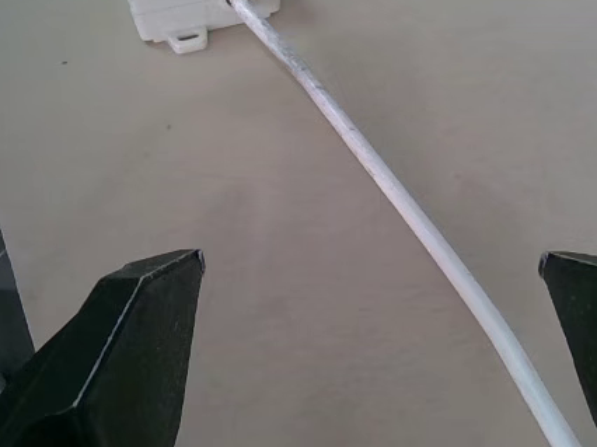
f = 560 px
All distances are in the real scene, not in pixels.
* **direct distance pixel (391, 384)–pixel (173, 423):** 0.082 m
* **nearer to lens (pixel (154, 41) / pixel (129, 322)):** pixel (129, 322)
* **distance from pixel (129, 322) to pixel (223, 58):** 0.180 m
